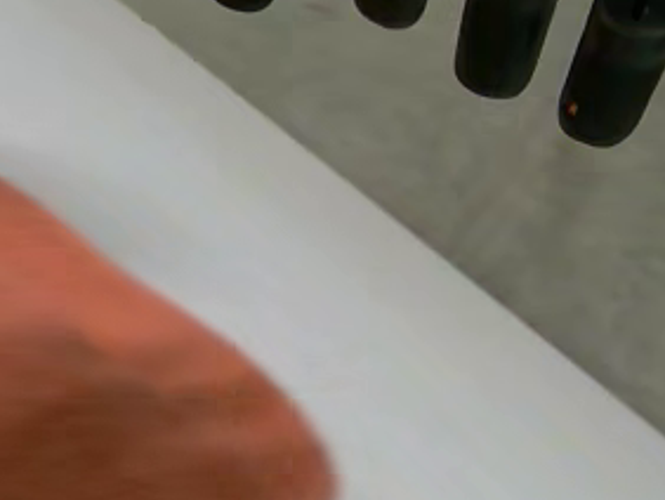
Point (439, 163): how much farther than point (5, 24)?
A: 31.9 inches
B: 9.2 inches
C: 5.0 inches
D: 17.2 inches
C
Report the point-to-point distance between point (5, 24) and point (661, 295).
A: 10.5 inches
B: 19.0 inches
B
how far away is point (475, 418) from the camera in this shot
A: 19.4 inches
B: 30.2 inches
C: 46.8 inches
A
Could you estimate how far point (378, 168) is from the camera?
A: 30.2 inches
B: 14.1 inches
A
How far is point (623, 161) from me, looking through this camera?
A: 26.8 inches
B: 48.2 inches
A
